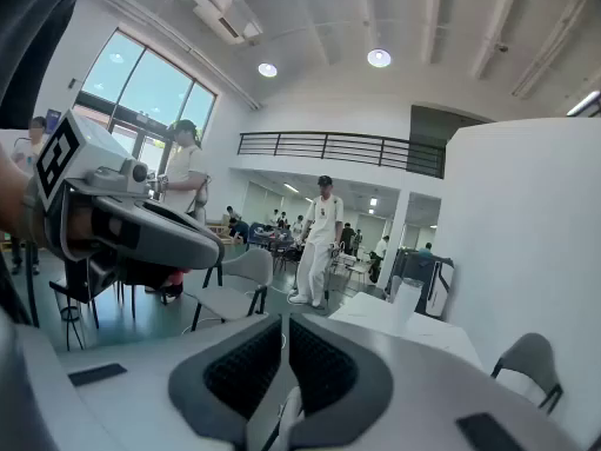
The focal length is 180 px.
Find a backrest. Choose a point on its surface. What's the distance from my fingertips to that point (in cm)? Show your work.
Where the fingertips would meet: at (277, 312), depth: about 10.7 cm
Backrest: at (254, 265), depth: about 146.0 cm
Ahead = object depth - fingertip depth = 146.0 - 10.7 = 135.3 cm
Right of the fingertips: about -28.1 cm
Down from the fingertips: about 25.5 cm
Distance = sqrt(ahead^2 + right^2 + down^2) = sqrt(135.3^2 + (-28.1)^2 + 25.5^2) = 140.5 cm
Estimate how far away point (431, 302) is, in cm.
192.1
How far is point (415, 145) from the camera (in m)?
3.564
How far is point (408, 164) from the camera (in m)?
3.645
